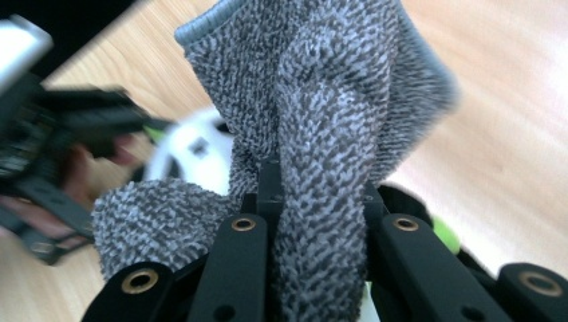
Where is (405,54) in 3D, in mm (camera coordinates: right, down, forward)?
(45, -39, 106)

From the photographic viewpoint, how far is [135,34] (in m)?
0.34

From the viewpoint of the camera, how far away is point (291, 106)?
78 millimetres

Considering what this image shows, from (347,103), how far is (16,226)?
0.598 ft

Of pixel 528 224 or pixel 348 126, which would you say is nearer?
pixel 348 126

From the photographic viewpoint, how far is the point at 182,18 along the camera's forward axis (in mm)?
329

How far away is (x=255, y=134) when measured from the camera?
0.351ft

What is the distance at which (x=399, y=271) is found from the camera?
6.1cm

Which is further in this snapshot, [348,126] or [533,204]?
[533,204]

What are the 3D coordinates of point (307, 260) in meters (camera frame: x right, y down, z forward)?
(0.006, 0.023, 0.069)

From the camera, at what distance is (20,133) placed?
0.16 m

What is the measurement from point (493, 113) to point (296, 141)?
0.23 m

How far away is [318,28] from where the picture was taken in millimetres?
77

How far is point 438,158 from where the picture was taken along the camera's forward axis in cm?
22.5

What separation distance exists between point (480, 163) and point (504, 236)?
0.05 metres

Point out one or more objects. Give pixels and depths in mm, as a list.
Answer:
- grey knit [322, 134]: 74 mm

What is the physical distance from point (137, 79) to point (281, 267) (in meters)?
0.31

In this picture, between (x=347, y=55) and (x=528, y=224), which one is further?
(x=528, y=224)
